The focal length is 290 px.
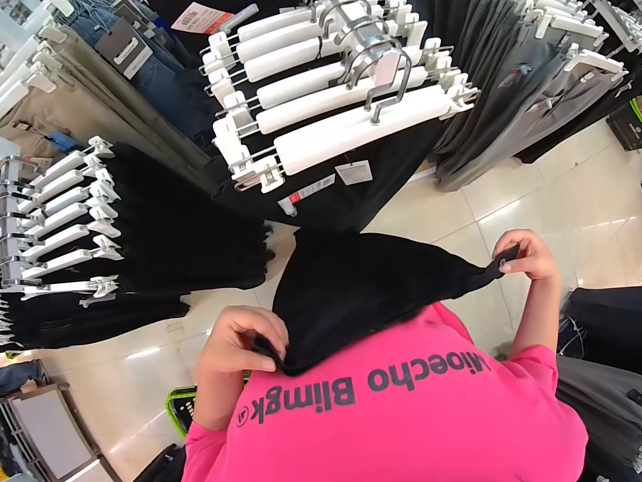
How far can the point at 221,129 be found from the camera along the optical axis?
267 mm

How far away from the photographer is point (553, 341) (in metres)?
0.317

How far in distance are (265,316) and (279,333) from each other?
0.021 meters

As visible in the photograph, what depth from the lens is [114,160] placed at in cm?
35.5

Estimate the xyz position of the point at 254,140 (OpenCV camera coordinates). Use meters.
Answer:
(-0.072, -0.106, 0.286)

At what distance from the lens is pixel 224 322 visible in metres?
0.276

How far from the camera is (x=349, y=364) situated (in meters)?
0.241

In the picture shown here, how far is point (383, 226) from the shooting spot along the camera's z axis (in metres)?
1.364

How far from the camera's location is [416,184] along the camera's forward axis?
138.7 cm

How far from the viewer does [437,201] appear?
1.352 meters

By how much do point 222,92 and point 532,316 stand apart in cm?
53.5

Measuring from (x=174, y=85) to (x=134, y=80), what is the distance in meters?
0.122

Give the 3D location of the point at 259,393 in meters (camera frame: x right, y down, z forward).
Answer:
(-0.061, 0.150, 0.248)

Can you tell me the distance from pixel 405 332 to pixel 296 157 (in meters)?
0.201

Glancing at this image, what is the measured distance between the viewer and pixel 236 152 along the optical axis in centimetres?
27.2

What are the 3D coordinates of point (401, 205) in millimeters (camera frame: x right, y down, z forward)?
(397, -170, 1359)
